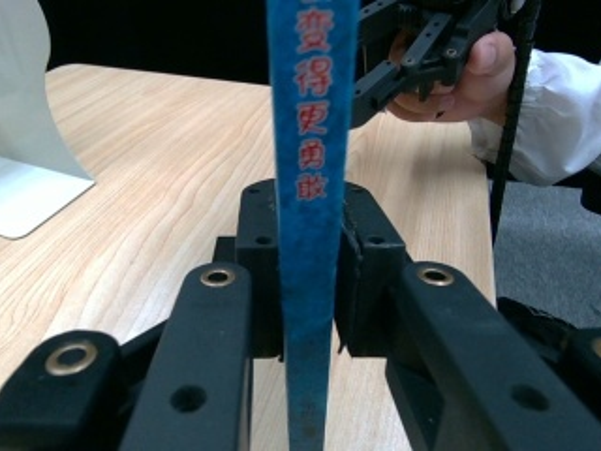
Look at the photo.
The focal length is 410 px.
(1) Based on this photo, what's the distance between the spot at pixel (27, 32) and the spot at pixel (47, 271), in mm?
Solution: Roughly 174 mm in a straight line.
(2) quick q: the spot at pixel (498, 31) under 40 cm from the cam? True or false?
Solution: true
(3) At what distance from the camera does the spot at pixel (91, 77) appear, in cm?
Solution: 55.9 cm from the camera.
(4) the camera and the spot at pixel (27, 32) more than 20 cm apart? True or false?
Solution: true
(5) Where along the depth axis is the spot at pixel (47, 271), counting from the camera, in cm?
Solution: It's 26.6 cm away.
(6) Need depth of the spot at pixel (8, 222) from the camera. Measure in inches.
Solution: 11.9 in or so.
